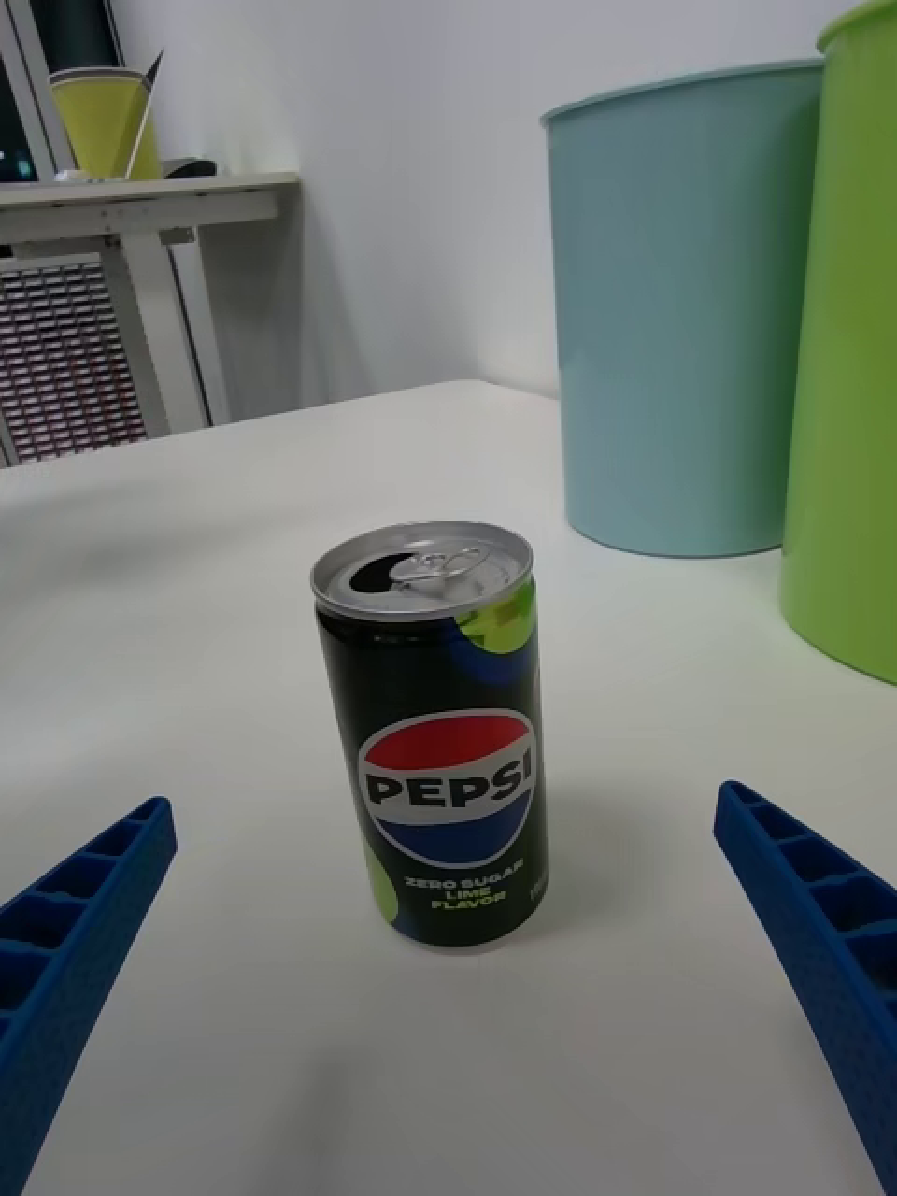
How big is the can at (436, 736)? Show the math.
Real span ~ 11.0 cm
Edges: (418, 523), (455, 945)
Span in pixels = sqrt((455 - 418)**2 + (945 - 523)**2) = 424 px
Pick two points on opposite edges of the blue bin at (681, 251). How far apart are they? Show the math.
Real span ~ 21.7 cm
Edges: (681, 80), (708, 556)
Span in pixels = sqrt((708 - 681)**2 + (556 - 80)**2) = 477 px
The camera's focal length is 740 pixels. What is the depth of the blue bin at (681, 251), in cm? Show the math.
Distance = focal length * real span / span in pixels = 740 * 21.7 / 477 = 33.7 cm
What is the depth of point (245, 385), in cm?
227.3
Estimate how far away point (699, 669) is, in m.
0.30
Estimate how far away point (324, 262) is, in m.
1.37
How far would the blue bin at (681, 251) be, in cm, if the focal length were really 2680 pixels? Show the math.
Distance = focal length * real span / span in pixels = 2680 * 21.7 / 477 = 121.9 cm
